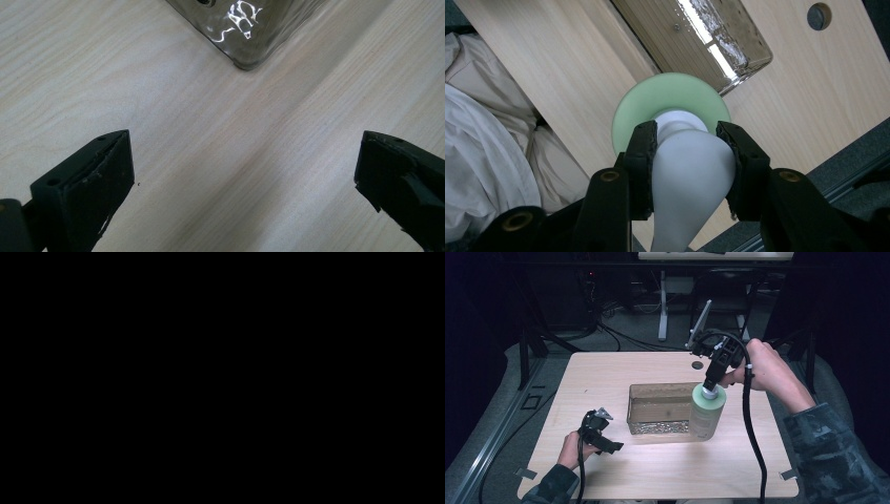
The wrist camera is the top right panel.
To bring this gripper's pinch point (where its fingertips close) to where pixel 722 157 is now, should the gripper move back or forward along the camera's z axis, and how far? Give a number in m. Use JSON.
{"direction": "back", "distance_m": 0.023}

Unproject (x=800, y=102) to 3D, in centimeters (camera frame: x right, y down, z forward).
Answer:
(25.4, -4.4, 43.3)

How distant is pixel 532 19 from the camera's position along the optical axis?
0.368 m

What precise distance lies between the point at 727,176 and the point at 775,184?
0.067 feet

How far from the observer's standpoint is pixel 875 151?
3.920ft

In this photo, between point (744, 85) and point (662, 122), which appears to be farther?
point (744, 85)

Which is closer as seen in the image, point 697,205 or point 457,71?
point 697,205

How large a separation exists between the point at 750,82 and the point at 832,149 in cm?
22.1

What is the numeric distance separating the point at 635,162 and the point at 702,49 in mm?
363

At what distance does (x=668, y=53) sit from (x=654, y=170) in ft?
1.121

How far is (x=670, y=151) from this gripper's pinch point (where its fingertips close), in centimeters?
2.5

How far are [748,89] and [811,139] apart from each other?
0.535 feet

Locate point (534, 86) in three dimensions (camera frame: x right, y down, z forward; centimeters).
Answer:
(-22.2, -6.6, 38.1)

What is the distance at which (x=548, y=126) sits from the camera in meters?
0.483

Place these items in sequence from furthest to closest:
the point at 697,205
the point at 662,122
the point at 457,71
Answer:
the point at 457,71, the point at 662,122, the point at 697,205

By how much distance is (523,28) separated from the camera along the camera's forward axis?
368mm

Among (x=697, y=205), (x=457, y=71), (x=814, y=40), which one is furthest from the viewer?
(x=814, y=40)

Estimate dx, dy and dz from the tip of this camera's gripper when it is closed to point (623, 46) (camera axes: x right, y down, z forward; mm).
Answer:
(-82, -141, 276)

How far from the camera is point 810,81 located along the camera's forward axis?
43.1 centimetres

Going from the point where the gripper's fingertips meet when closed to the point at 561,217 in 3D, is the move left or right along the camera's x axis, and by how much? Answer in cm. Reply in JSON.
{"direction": "left", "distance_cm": 4.1}

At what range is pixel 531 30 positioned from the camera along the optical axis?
1.213 feet

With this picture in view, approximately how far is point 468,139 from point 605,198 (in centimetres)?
44.0

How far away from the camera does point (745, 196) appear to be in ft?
0.272

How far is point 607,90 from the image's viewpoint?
1.292 feet

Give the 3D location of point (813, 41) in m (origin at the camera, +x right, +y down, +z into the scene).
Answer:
(0.275, -0.158, 0.424)

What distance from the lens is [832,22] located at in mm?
424
